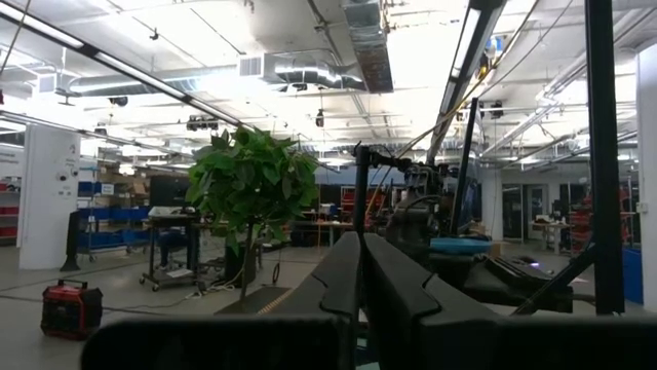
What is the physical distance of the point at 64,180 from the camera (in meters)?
4.587

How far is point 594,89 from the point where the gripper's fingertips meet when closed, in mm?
875

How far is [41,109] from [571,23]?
670.1cm

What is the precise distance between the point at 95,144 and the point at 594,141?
6308 mm

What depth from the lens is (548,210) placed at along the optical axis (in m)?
4.985

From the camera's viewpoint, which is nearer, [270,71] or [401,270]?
[401,270]

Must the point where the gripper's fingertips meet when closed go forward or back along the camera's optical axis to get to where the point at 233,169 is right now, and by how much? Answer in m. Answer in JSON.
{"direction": "forward", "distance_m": 0.424}

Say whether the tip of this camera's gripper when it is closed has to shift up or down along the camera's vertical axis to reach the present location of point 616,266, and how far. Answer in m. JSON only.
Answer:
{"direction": "down", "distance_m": 0.148}

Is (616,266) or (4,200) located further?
(4,200)

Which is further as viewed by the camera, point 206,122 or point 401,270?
point 206,122

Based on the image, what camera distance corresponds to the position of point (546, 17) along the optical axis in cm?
310.2

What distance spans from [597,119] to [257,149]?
731mm

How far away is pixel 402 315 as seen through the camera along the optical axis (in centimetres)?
6.5

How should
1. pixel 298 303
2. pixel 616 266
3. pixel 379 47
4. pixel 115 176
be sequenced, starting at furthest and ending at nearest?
pixel 115 176 → pixel 379 47 → pixel 616 266 → pixel 298 303

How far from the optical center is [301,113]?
5308mm

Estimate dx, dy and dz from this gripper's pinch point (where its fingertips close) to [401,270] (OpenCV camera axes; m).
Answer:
(0.006, 0.000, -0.033)

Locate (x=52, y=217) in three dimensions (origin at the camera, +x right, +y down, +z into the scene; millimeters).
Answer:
(-3766, 383, 4441)

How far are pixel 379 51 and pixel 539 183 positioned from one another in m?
3.485

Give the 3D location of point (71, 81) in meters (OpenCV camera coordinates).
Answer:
(-3.362, -1.384, 4.245)

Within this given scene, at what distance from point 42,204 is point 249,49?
344.5cm

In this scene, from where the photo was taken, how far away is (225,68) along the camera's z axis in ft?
13.159

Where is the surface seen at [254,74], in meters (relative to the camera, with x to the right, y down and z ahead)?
(-0.910, -1.342, 3.893)

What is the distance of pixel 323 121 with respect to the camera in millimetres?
5380

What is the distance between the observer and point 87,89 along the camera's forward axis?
4.240m

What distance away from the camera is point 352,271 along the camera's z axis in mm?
76

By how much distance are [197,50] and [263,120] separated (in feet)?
5.469

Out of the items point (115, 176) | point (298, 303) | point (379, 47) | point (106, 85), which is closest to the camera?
point (298, 303)
